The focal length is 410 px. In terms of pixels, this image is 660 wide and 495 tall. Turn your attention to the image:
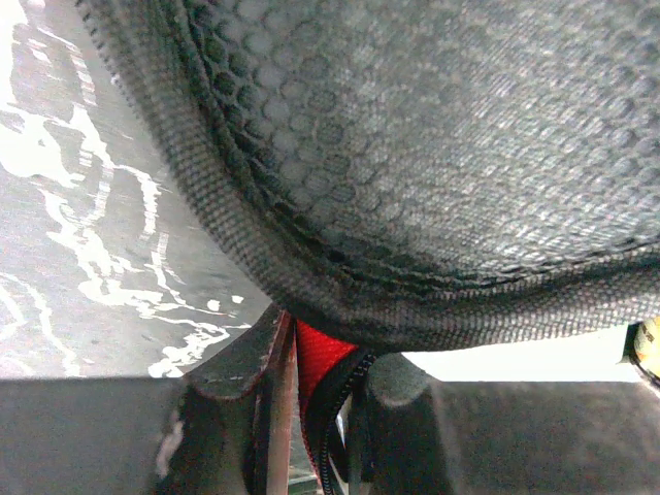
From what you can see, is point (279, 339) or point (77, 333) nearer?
point (279, 339)

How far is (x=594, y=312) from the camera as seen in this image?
109 mm

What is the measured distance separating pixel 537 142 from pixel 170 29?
95mm

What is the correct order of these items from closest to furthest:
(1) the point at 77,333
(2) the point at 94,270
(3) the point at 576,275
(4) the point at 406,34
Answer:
(4) the point at 406,34 < (3) the point at 576,275 < (2) the point at 94,270 < (1) the point at 77,333

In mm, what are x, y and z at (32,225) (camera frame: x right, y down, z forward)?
(-107, -9, 147)

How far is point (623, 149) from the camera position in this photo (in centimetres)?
10.5

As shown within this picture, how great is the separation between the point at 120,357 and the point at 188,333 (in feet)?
0.132

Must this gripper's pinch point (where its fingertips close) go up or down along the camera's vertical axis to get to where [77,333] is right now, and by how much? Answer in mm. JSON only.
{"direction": "down", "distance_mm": 21}

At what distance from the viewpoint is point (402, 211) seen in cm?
10.2

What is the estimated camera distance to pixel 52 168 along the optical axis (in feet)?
0.438

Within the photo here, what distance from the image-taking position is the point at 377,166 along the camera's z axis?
98mm

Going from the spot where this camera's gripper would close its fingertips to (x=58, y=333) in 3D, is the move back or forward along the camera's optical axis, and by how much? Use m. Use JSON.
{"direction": "forward", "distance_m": 0.040}

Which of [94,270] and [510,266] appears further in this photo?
[94,270]

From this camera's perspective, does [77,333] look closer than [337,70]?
No

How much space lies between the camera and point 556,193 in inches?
4.14

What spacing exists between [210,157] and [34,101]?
0.069 metres

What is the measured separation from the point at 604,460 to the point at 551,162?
0.091m

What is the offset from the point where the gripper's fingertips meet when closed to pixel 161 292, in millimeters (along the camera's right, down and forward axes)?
(-70, 0, 31)

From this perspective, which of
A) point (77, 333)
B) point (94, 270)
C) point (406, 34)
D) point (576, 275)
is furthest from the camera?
point (77, 333)

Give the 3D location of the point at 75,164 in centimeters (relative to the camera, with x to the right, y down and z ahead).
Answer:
(-8.2, -2.9, 13.4)

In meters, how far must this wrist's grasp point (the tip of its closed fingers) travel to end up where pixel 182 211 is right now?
0.061

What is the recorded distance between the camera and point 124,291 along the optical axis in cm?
17.7

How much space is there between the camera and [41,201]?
0.463 ft

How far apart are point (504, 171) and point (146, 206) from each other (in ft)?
0.396

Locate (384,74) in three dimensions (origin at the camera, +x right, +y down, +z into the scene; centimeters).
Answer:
(1.4, -4.0, 9.3)

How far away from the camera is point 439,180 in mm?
101
